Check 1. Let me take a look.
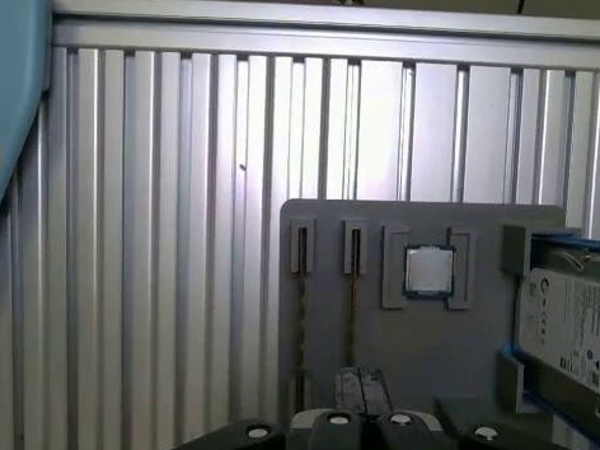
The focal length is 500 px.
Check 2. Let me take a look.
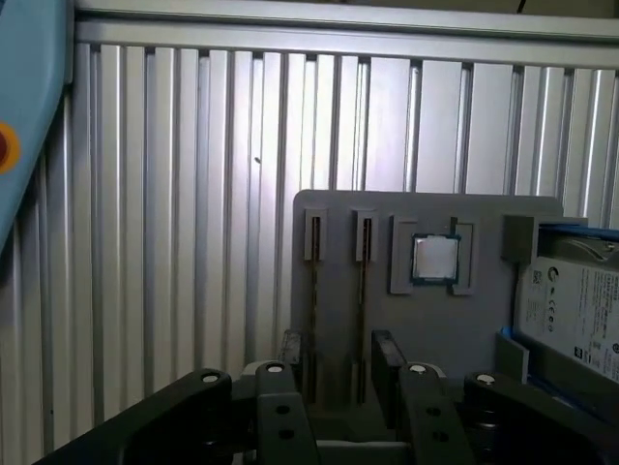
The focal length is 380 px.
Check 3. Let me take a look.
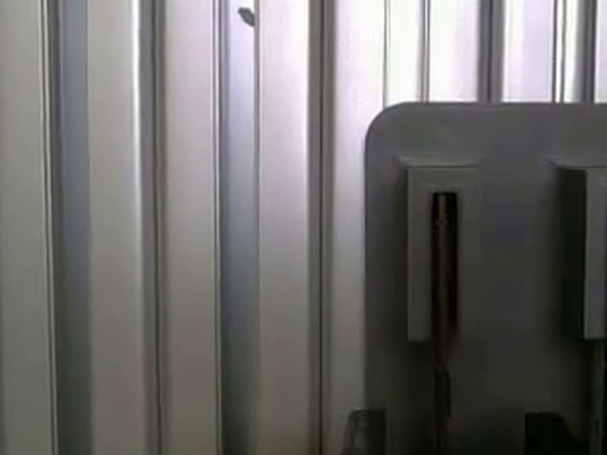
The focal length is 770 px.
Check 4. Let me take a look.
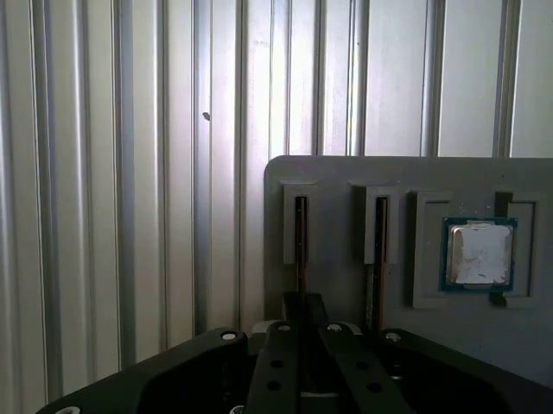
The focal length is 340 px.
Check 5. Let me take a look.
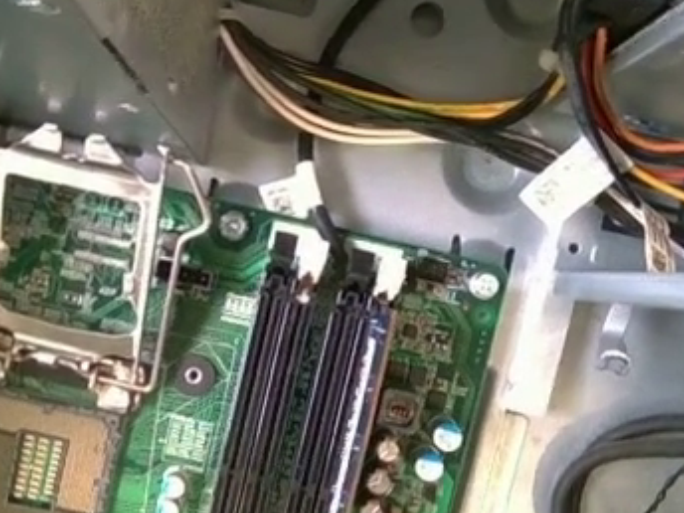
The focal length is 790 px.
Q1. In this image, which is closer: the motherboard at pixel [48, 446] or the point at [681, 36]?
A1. the point at [681, 36]

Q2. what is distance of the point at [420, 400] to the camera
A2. roughly 9 in

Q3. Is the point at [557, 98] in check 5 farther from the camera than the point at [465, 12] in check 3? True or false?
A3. true

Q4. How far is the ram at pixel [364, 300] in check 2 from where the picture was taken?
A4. roughly 11 in

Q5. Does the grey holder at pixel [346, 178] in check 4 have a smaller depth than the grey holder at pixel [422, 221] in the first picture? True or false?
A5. true

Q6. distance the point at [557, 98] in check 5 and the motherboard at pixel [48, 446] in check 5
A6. roughly 7 in

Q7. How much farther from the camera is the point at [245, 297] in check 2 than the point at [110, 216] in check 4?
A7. 5 in

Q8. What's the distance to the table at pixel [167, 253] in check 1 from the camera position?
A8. roughly 15 in

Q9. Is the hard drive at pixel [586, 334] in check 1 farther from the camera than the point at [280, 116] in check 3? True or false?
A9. true

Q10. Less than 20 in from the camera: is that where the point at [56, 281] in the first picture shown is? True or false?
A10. true

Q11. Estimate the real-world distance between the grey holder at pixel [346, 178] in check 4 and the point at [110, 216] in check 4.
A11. roughly 5 in

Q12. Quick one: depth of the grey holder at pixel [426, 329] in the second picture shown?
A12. roughly 12 in

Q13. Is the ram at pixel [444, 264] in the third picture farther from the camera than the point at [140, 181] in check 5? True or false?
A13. false

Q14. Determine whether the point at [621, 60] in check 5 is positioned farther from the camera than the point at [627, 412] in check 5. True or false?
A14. false

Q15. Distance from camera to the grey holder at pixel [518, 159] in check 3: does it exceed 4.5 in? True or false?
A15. true

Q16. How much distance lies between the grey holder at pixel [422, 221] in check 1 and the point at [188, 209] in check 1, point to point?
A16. roughly 7 in

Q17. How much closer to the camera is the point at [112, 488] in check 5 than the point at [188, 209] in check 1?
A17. 6 in

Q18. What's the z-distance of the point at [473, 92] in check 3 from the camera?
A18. roughly 7 in

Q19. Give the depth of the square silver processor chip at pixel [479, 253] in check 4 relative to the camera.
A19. roughly 6 in

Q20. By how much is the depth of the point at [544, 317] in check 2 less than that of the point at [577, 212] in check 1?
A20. 4 in

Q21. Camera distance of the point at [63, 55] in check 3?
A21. roughly 7 in

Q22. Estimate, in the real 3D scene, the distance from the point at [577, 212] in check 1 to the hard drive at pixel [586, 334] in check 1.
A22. roughly 5 in

